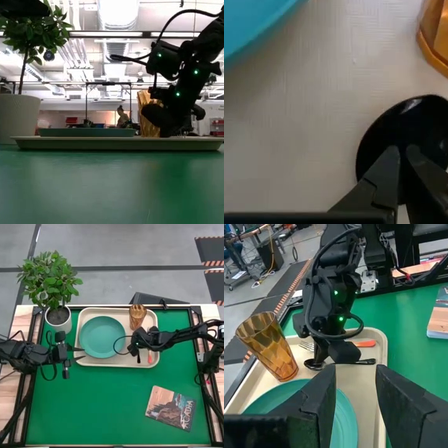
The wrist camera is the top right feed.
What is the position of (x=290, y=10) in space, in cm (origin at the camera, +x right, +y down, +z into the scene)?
(-1.6, -3.7, 10.0)

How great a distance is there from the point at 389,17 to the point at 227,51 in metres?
0.092

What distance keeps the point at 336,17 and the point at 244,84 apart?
0.198 ft

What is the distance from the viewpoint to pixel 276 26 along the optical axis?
0.100 meters

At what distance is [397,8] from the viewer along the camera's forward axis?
0.485 feet

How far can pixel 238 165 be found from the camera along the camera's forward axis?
0.121 metres

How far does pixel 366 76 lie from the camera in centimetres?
13.3

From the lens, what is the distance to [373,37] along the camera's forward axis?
5.57 inches

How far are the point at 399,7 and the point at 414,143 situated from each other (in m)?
0.085

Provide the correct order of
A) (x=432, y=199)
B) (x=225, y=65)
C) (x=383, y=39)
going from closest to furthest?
1. (x=432, y=199)
2. (x=225, y=65)
3. (x=383, y=39)

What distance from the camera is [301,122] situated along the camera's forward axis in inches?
4.97

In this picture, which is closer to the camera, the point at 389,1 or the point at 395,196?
the point at 395,196

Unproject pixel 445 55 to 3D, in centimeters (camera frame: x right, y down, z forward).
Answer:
(5.5, -2.8, 12.1)

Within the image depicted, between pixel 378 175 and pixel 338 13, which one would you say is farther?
pixel 338 13

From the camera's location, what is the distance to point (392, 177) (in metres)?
0.073

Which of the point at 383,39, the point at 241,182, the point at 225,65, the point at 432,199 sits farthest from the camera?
the point at 383,39

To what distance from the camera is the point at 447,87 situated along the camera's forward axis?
13.0cm

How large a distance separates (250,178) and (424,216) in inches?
3.15

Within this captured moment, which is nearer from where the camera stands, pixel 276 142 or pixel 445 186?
pixel 445 186

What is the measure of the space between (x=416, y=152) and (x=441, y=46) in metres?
0.058

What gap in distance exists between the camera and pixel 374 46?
139 mm

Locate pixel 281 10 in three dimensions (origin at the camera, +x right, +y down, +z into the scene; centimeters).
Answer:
(-1.9, -3.6, 9.7)

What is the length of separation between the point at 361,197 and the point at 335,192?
5.4 centimetres
